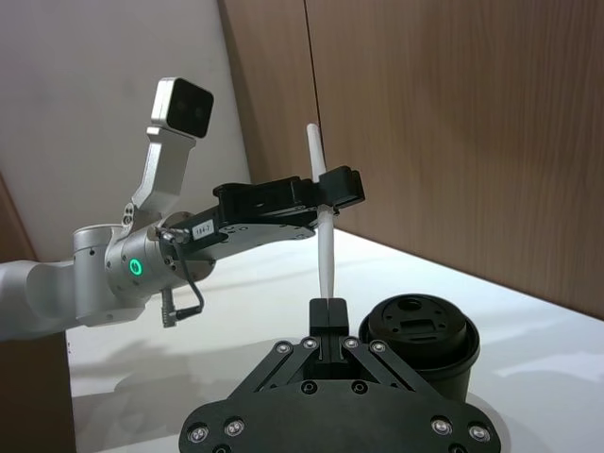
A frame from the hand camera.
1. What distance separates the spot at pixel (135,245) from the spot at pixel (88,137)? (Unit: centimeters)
71.3
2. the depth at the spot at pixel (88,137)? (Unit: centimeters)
85.8
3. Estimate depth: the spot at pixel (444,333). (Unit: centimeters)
25.9
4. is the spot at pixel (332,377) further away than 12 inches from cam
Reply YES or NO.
NO
